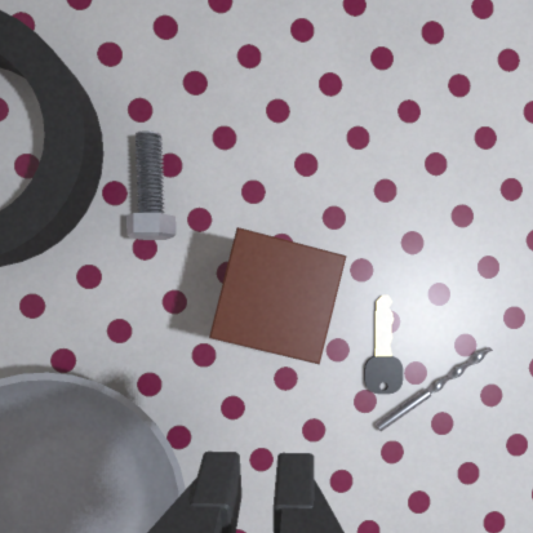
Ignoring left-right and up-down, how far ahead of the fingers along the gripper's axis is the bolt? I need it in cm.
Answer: 13.0 cm along the approach axis.
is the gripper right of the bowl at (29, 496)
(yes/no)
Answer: yes
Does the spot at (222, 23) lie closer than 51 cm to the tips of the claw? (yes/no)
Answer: yes
